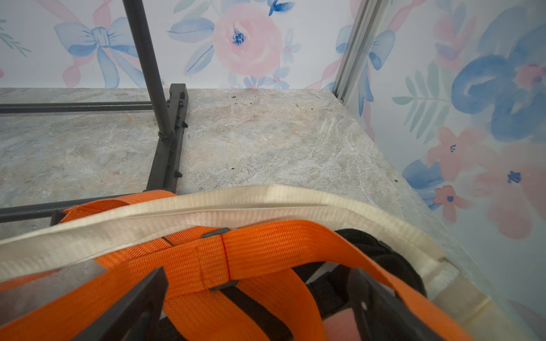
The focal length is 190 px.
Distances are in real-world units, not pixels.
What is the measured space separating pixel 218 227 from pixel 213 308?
0.188 ft

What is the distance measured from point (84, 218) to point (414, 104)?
0.43 metres

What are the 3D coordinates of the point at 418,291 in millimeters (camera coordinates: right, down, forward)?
(119, 85, 144)

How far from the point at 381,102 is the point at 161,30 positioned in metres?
0.44

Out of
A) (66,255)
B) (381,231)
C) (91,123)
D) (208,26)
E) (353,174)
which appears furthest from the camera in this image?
(208,26)

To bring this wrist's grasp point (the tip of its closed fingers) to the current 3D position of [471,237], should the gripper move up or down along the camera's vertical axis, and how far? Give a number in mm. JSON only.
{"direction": "down", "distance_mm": 29}

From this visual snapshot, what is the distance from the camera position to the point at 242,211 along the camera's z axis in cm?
17.1

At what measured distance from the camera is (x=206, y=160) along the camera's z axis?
0.936 feet

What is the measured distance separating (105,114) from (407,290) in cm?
44.3

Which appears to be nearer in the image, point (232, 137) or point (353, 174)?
point (353, 174)

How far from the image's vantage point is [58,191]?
228mm

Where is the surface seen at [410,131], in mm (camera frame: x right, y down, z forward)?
(247, -60, 314)

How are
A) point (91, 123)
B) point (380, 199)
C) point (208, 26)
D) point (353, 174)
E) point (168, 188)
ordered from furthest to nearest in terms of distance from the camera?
1. point (208, 26)
2. point (91, 123)
3. point (353, 174)
4. point (380, 199)
5. point (168, 188)

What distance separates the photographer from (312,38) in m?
0.41

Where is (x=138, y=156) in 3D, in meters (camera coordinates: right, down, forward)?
(-0.179, -0.019, 0.278)

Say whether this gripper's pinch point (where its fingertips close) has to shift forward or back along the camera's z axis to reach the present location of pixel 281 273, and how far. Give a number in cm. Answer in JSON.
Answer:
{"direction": "forward", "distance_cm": 6.2}

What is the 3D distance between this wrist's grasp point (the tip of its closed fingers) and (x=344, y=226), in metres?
0.11

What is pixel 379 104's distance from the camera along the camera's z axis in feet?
1.22

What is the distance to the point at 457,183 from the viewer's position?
0.25 metres

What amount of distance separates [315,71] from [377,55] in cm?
13.1

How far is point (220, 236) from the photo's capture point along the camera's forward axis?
0.538ft

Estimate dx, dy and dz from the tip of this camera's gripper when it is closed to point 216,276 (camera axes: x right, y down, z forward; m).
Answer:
(-0.037, 0.030, 0.061)

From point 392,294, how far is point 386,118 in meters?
0.37

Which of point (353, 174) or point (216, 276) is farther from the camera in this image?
point (353, 174)

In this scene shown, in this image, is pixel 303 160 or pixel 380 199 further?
pixel 303 160

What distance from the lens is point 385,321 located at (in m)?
0.07

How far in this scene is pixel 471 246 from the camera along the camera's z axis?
242 millimetres
